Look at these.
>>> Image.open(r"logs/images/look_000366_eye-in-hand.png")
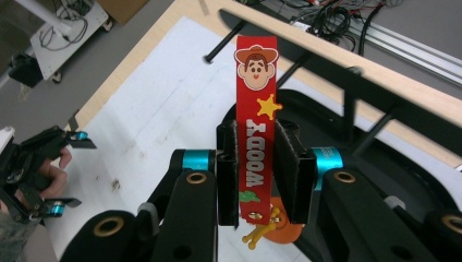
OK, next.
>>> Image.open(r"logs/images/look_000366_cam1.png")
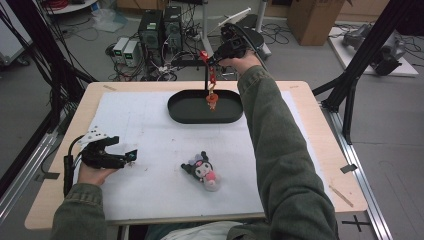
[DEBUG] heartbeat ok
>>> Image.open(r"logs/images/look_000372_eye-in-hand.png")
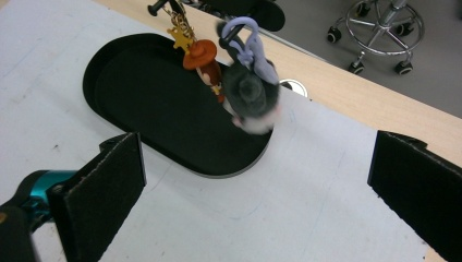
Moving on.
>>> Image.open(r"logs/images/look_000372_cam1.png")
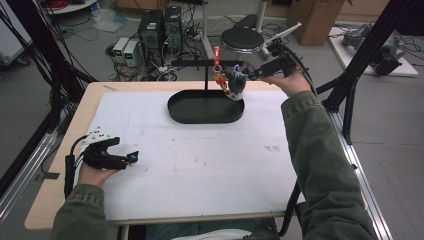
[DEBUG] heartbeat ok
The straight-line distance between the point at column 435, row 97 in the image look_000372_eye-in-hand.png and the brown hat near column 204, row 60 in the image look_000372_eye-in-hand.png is 1.24 m.
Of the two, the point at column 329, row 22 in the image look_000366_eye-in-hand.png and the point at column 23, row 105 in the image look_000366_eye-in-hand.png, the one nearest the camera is the point at column 329, row 22 in the image look_000366_eye-in-hand.png.
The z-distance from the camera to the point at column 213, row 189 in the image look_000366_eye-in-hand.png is 0.06 m.
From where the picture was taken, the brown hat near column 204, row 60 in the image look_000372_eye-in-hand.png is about 0.26 m away.
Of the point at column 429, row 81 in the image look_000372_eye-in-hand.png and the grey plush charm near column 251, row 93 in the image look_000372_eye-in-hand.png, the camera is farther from the point at column 429, row 81 in the image look_000372_eye-in-hand.png.
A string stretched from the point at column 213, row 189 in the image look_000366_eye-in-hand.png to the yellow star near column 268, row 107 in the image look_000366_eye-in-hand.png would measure 0.05 m.
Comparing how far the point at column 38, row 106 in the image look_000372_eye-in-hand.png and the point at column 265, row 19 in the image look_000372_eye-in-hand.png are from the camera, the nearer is the point at column 265, row 19 in the image look_000372_eye-in-hand.png.
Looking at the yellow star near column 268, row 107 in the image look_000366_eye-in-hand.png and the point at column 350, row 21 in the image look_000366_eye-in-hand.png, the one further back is the point at column 350, row 21 in the image look_000366_eye-in-hand.png.
